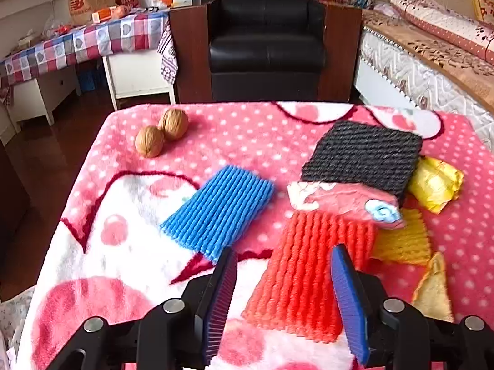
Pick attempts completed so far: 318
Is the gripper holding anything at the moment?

No, its jaws are open and nothing is held between them.

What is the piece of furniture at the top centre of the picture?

A black armchair

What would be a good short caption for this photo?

Knitted cloths and small items on a pink blanket

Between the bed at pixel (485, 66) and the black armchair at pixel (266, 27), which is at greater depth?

The black armchair is the more distant one.

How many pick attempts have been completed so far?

So far, 318 pick attempts have been completed.

